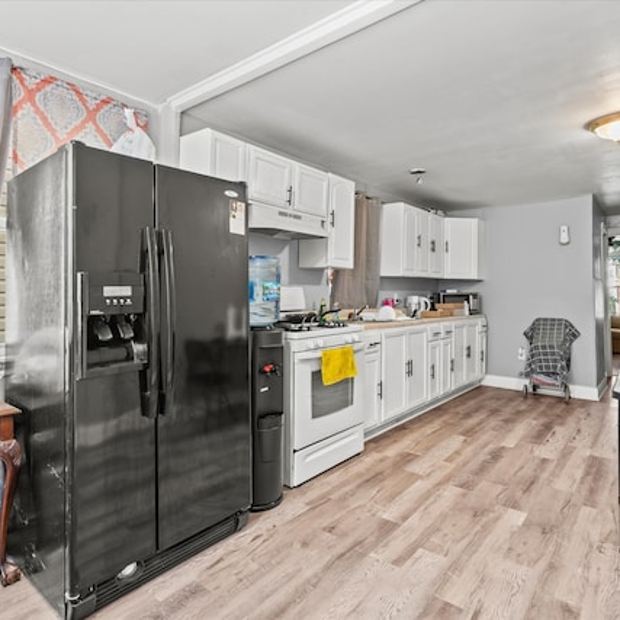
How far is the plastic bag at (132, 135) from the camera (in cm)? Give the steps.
Edges: (134, 109), (119, 154)
Physical span ≈ 23.3 cm
Apparent span = √((134 − 119)² + (154 − 109)²) = 47 px
Focal length ≈ 450 px
Distance = focal length × physical span ÷ apparent span = 450 × 23.3 ÷ 47 = 223.1 cm
